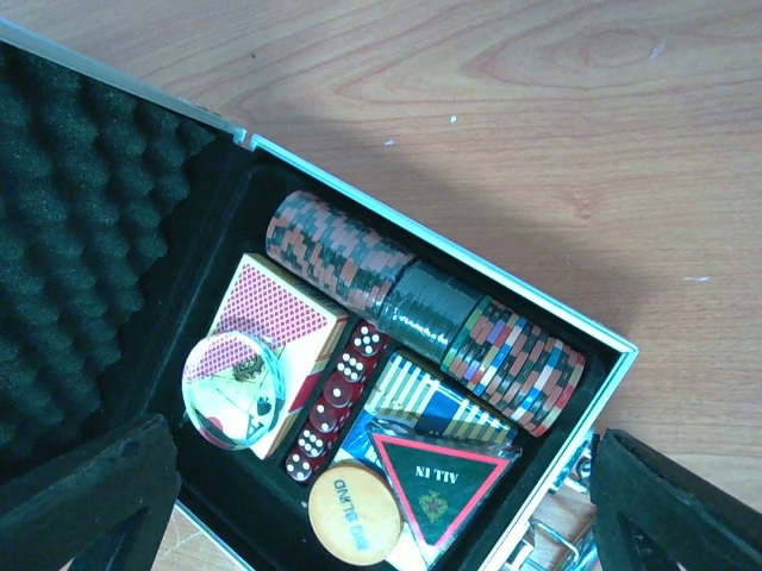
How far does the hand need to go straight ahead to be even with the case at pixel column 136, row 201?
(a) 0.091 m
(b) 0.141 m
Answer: (b)
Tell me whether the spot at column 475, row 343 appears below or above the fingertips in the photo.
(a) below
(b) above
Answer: (b)
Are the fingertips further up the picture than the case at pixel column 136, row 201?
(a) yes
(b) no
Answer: (b)
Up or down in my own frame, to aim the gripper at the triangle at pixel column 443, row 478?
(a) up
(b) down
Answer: (b)
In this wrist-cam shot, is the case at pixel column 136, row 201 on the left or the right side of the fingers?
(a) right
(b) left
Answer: (b)
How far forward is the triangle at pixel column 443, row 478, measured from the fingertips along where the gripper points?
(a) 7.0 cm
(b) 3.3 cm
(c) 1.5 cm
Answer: (a)
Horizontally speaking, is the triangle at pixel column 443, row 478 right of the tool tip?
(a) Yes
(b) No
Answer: (a)
